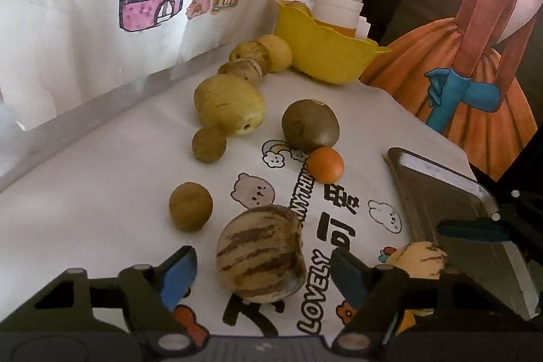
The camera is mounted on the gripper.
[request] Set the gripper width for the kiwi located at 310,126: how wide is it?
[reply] 5.3 cm
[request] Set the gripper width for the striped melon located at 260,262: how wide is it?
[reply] 4.1 cm
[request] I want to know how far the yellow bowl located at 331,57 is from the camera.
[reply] 43.8 cm
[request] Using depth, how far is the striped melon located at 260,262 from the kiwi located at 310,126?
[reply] 16.7 cm
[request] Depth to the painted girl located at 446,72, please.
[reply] 71.8 cm
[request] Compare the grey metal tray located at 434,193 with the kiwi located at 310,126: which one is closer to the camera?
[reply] the kiwi
